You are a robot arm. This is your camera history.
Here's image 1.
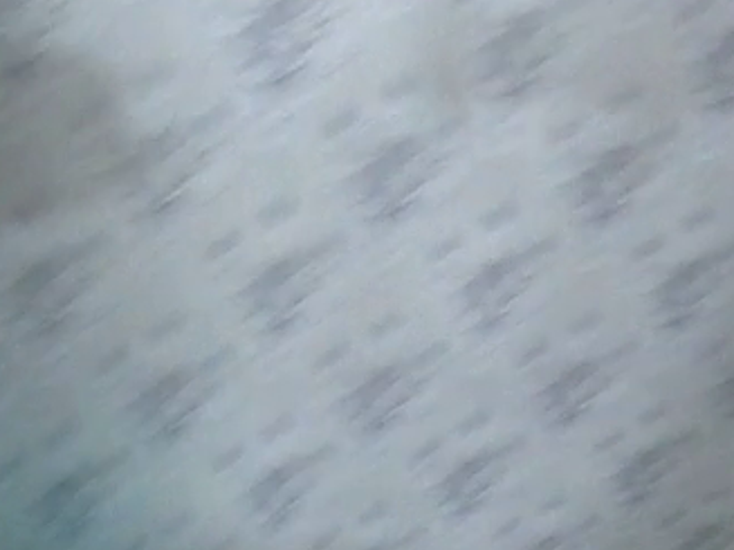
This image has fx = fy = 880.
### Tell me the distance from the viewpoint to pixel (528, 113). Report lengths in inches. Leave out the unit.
18

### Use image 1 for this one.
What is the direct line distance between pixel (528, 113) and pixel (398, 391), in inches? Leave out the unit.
7

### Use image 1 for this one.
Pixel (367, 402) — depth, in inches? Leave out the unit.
20

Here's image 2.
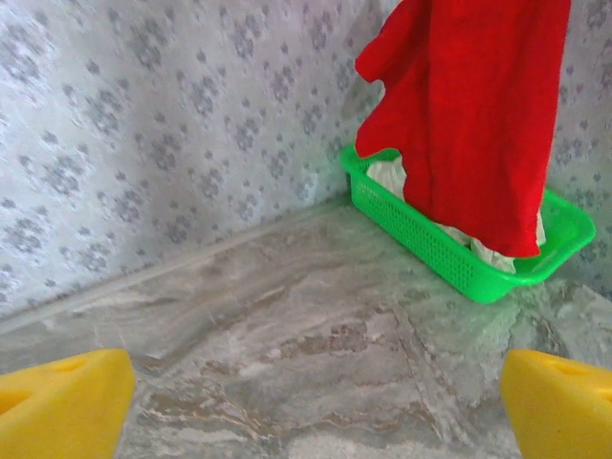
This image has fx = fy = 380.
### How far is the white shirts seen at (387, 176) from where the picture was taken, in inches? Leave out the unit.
23

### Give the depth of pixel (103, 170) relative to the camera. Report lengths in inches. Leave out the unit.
17

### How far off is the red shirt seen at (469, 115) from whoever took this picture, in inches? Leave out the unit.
15

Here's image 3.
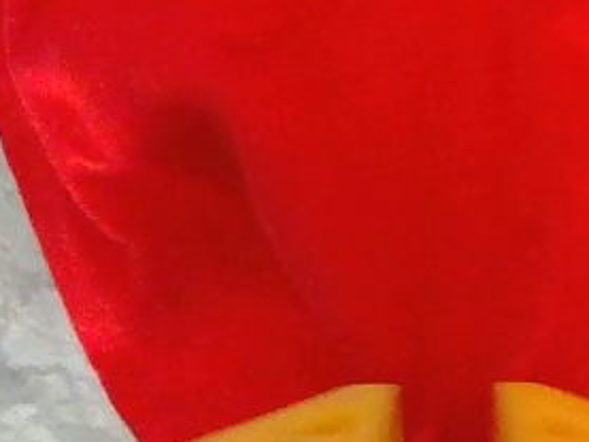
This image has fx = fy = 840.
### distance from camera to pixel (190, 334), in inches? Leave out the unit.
7

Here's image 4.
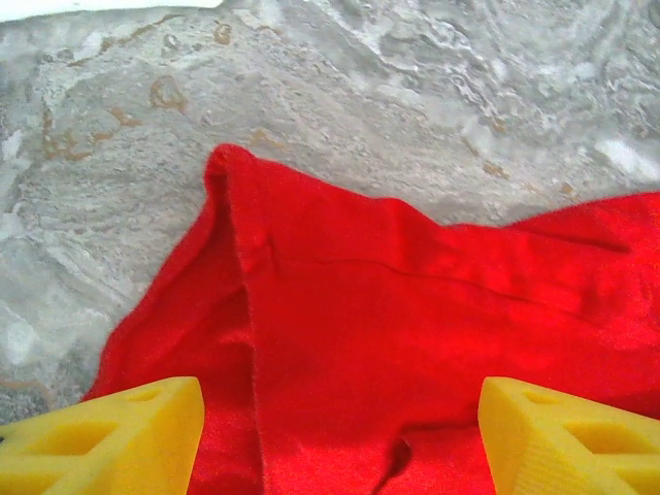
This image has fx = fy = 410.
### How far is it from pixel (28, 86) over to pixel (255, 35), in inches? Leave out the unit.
4

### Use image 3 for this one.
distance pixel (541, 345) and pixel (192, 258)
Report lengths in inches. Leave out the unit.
3

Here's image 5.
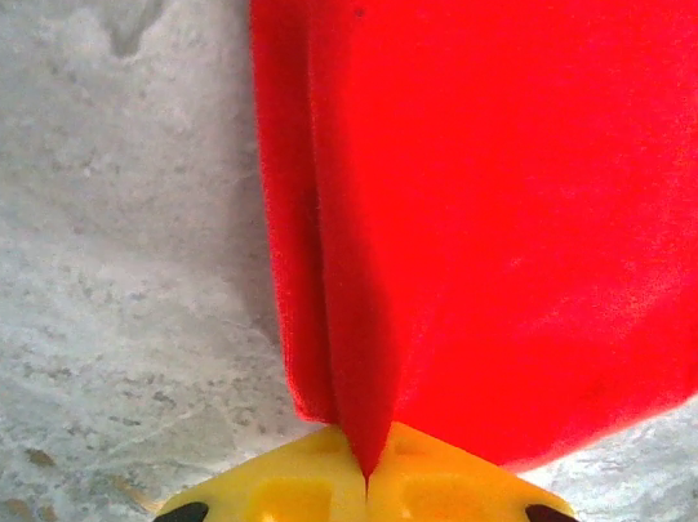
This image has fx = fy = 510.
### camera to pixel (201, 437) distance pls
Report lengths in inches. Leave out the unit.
4

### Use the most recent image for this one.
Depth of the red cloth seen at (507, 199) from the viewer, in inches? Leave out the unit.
4

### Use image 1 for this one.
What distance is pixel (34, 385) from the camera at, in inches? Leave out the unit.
19

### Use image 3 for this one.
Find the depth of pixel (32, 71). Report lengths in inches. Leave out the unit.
7

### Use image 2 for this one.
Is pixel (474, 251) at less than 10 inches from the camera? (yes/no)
no

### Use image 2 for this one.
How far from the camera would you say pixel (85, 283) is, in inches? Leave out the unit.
20

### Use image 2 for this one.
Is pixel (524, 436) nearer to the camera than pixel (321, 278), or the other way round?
pixel (524, 436)

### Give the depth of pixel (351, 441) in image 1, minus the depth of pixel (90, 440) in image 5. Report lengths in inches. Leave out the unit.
17

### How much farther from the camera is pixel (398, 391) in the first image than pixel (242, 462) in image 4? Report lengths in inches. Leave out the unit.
14

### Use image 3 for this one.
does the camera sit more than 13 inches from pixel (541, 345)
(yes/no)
no

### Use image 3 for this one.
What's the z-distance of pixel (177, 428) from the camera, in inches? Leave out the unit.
7

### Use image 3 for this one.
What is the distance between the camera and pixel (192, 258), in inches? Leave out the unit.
7

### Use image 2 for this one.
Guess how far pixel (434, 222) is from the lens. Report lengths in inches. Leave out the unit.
21

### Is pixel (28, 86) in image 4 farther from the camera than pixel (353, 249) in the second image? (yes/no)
no

